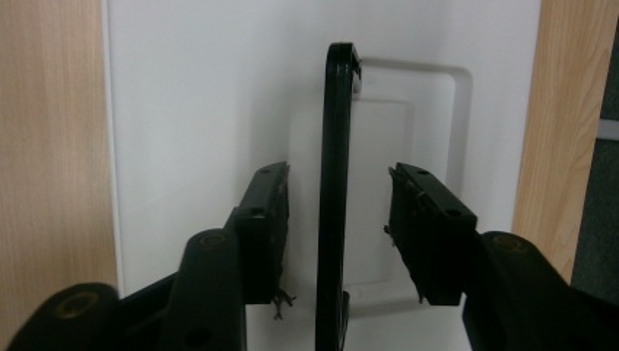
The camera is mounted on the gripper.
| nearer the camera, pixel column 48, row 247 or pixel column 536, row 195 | pixel column 48, row 247 |
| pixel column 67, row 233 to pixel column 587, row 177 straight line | 510 mm |
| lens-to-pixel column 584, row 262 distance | 1210 mm |
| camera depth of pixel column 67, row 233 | 239 mm |
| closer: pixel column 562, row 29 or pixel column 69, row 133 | pixel column 69, row 133 |
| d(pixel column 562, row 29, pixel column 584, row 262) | 1299 mm |
